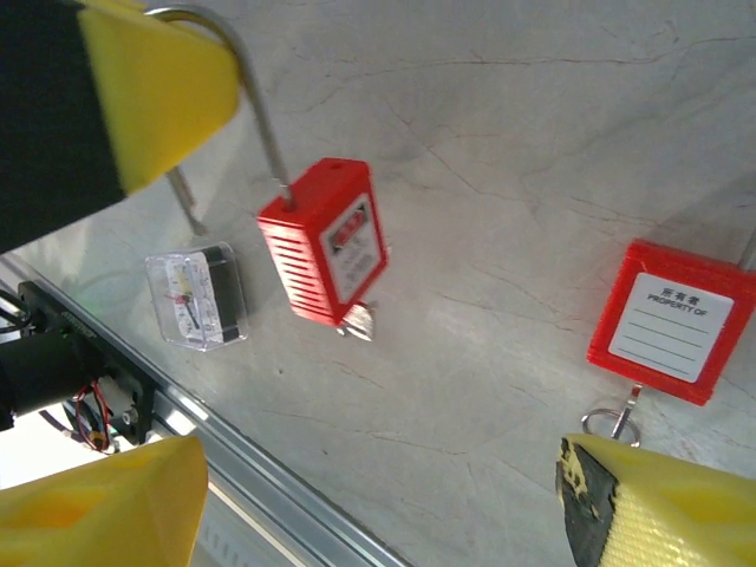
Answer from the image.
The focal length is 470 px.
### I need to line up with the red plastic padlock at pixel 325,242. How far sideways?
Left 1.6 cm

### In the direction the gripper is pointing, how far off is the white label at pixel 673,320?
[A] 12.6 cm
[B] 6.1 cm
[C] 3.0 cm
B

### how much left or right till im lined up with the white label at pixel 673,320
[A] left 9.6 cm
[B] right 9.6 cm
B

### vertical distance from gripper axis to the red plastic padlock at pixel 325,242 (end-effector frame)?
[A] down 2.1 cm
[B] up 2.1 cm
B

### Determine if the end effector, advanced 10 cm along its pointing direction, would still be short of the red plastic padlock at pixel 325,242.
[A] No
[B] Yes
A

